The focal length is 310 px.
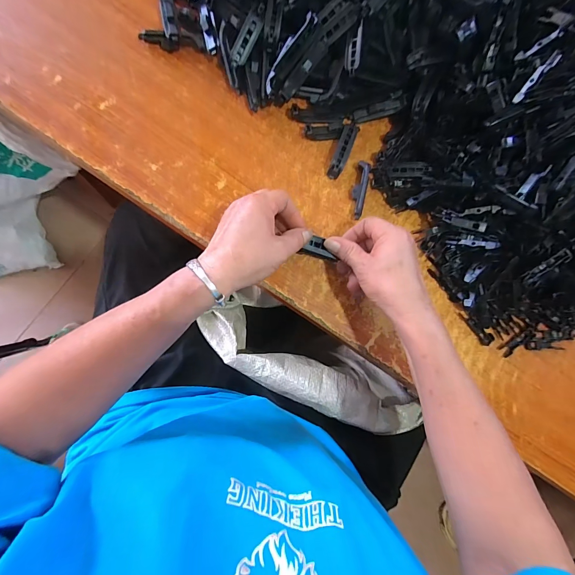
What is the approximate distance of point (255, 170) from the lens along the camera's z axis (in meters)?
0.386

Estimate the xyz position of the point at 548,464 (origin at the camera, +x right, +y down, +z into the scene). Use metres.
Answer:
(0.330, 0.223, 0.395)

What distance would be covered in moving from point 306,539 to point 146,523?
0.109 meters

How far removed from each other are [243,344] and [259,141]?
0.287 m

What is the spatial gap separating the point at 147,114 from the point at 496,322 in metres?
0.502

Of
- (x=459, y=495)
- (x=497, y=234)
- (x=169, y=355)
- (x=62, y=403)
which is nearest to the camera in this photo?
(x=62, y=403)

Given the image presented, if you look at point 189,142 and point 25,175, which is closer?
point 189,142

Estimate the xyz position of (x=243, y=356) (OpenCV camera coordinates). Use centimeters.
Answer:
(-6.1, 9.5, 43.2)

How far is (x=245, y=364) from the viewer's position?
43.2 centimetres

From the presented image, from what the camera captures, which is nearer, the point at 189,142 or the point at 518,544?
the point at 518,544

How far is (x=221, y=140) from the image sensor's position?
15.09 inches

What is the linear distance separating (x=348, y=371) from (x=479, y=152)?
1.221ft

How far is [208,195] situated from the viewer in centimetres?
37.1

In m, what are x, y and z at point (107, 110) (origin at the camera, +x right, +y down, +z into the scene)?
(-0.210, -0.206, 0.364)

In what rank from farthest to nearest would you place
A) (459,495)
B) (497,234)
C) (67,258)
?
(67,258) → (497,234) → (459,495)

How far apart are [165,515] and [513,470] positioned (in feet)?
0.883

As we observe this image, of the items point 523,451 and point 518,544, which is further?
point 523,451

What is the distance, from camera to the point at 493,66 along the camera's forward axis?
0.362m

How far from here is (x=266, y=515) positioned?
225mm

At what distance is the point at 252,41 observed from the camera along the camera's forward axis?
368mm

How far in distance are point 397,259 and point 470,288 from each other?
15.4cm

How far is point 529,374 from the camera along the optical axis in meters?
0.407

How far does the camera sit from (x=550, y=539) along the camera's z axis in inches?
9.40
